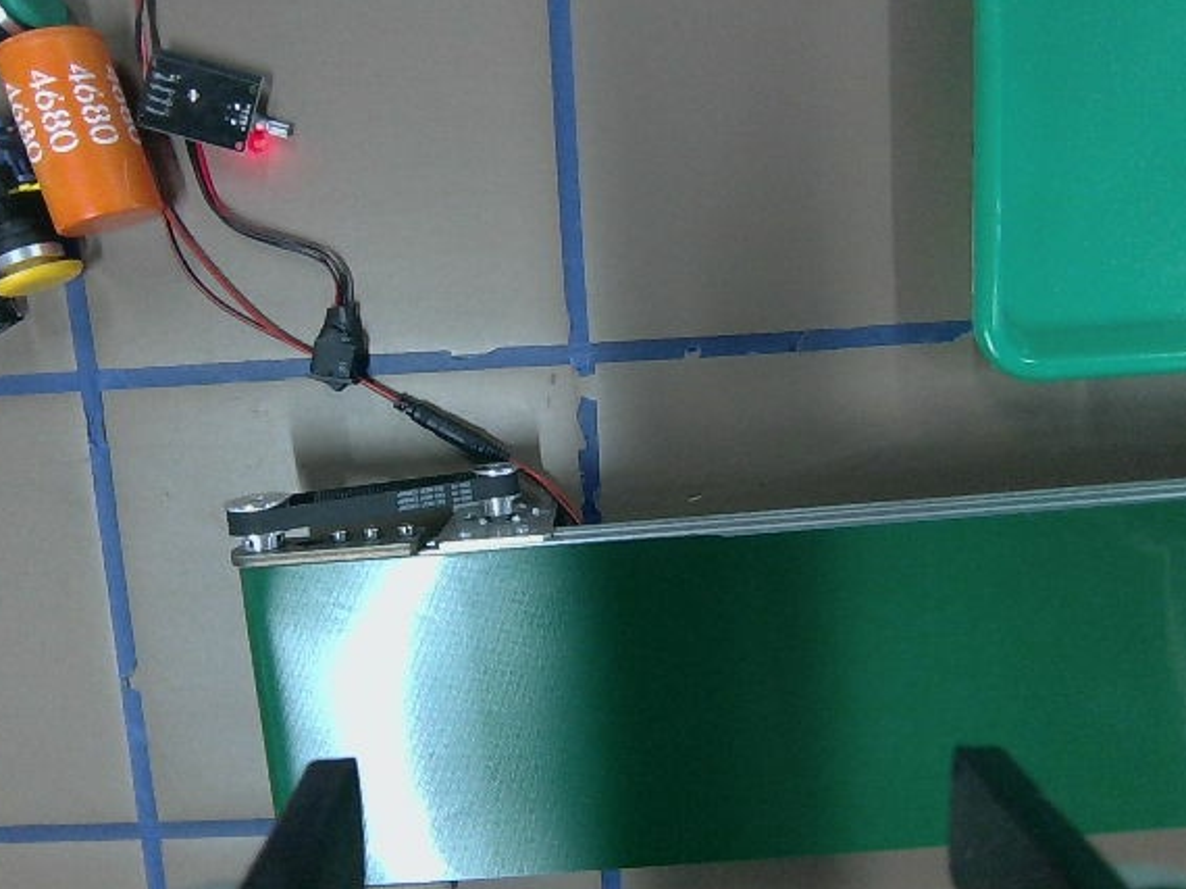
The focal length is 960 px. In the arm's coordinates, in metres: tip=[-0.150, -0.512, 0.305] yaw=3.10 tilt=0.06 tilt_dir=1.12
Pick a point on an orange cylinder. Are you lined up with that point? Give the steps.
Orange cylinder: pixel (61, 82)
Where the gripper would land: (615, 441)
Gap right in the picture: about -0.240 m
Gap up in the picture: about 0.164 m
Picture right, in the arm's axes = (cos(yaw), sin(yaw)) = (cos(3.10), sin(3.10)) = (-0.999, 0.042)
Picture up, in the arm's axes = (-sin(yaw), cos(yaw)) = (-0.042, -0.999)
Move = gap right * picture right + gap up * picture up = -0.240 * (-0.999, 0.042) + 0.164 * (-0.042, -0.999) = (0.233, -0.174) m
New position = tip + move = (-0.150, -0.512) + (0.233, -0.174) = (0.083, -0.686) m
Length of the move = sqrt(0.233^2 + (-0.174)^2) = 0.291 m
Lined up (within 0.02 m)? 0.291 >= 0.02, so no
